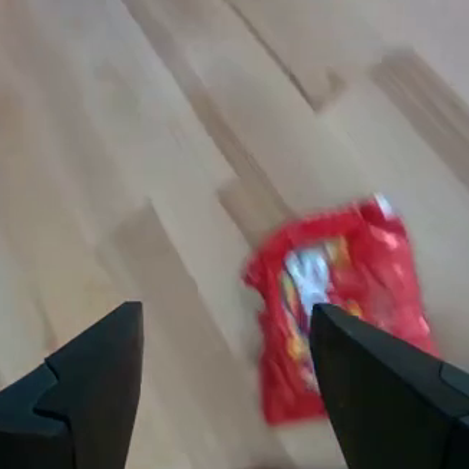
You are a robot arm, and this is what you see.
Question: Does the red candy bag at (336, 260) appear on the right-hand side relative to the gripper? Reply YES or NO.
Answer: YES

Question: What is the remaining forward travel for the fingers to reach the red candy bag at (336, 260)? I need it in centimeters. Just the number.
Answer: 6.9

